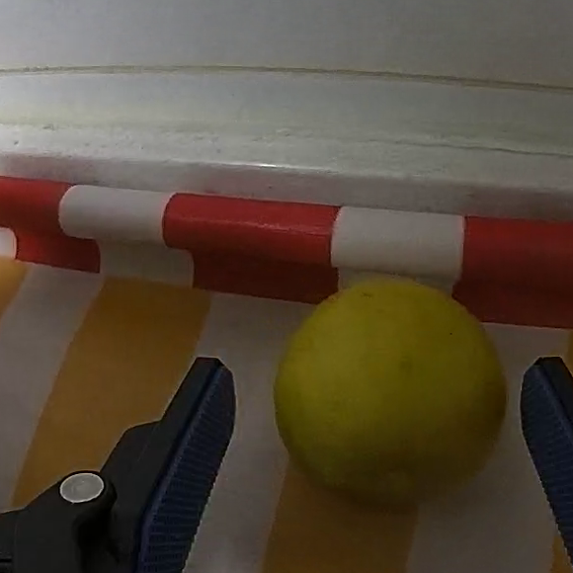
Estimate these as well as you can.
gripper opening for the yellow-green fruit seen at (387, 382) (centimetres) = 4.6
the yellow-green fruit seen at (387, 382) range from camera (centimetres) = 11.0
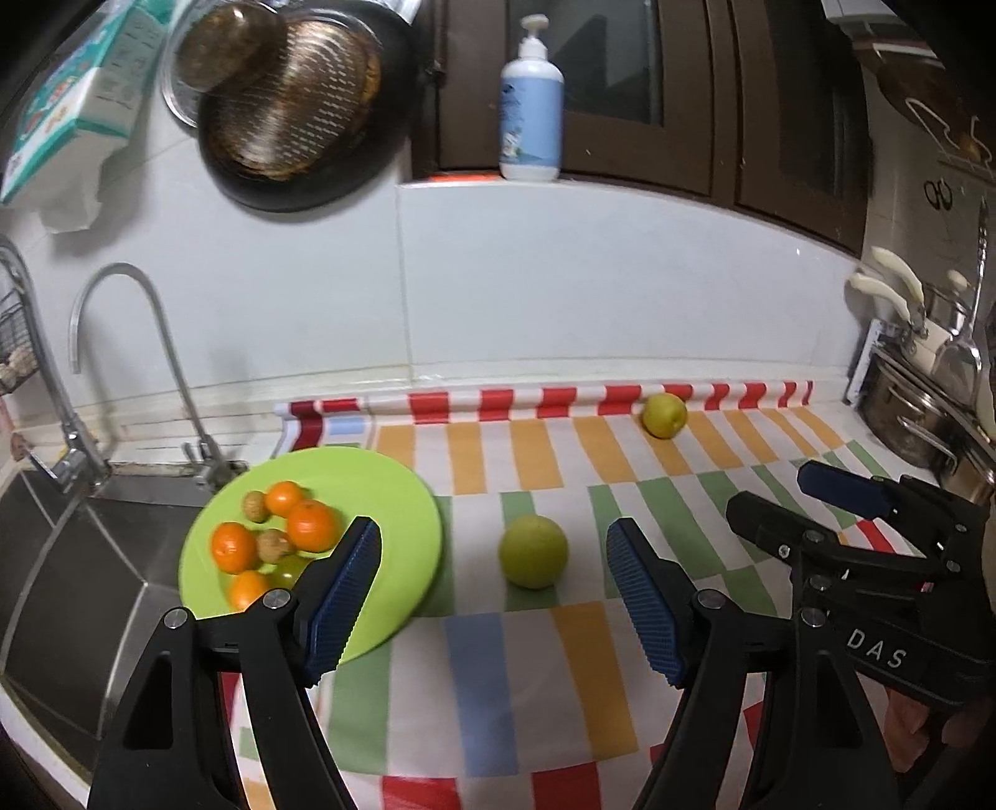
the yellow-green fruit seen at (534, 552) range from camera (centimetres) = 23.0
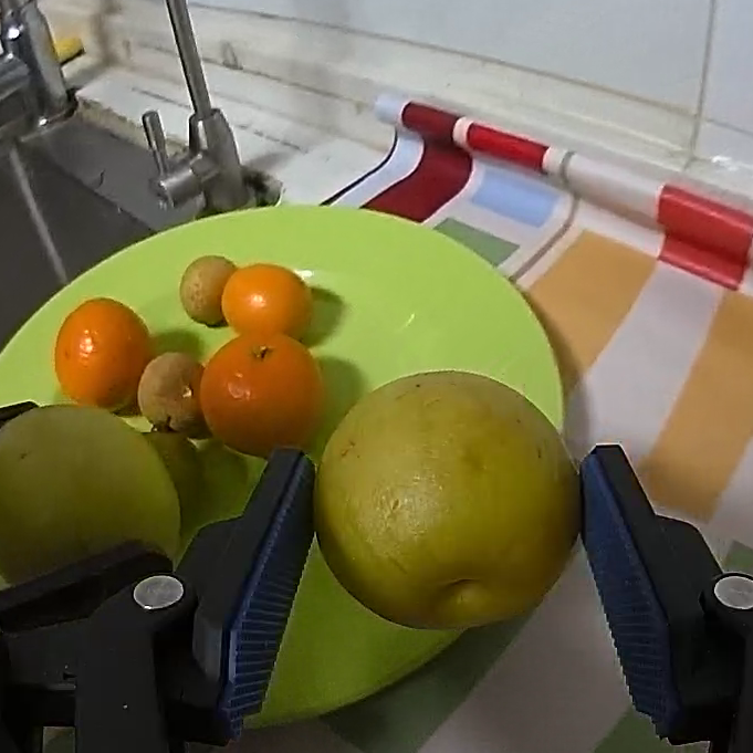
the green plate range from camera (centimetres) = 26.5
